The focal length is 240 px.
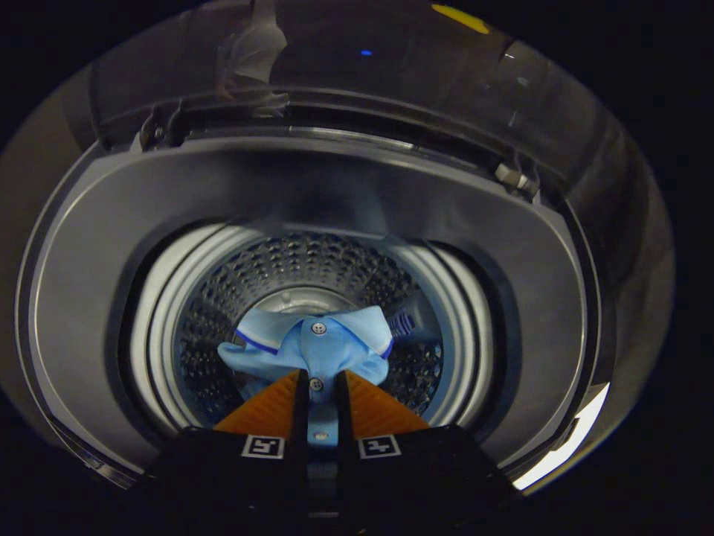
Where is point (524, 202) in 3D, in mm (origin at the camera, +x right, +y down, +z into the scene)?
(117, -52, 132)

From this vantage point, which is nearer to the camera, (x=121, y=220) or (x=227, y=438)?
(x=227, y=438)

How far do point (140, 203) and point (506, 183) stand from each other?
0.782ft

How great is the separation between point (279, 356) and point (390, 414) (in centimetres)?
8.4

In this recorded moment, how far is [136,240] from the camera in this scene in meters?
0.115

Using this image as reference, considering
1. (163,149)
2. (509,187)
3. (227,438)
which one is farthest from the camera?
(509,187)

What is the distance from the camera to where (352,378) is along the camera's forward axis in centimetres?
12.8

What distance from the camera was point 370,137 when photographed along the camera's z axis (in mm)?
122

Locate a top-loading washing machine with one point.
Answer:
[89,298]

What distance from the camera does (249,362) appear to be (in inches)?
5.44

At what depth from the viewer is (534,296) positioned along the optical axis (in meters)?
0.161

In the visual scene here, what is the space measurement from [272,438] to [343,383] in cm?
6.7

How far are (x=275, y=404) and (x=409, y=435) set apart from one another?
64 millimetres

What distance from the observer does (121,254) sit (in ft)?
0.366

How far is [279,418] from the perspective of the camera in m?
0.081

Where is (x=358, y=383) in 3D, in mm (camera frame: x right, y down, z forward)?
(3, 73, 123)

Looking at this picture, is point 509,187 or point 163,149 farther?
point 509,187

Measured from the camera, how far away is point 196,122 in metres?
0.095
